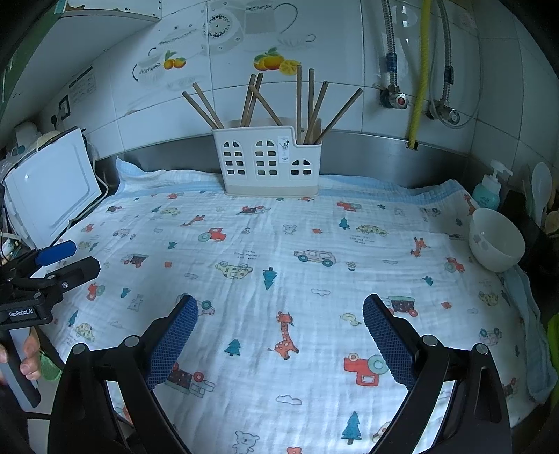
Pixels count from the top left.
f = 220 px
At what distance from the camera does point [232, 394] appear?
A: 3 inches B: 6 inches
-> B
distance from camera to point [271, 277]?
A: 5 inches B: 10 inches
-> B
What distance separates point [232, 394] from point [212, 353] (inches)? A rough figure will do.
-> 2 inches
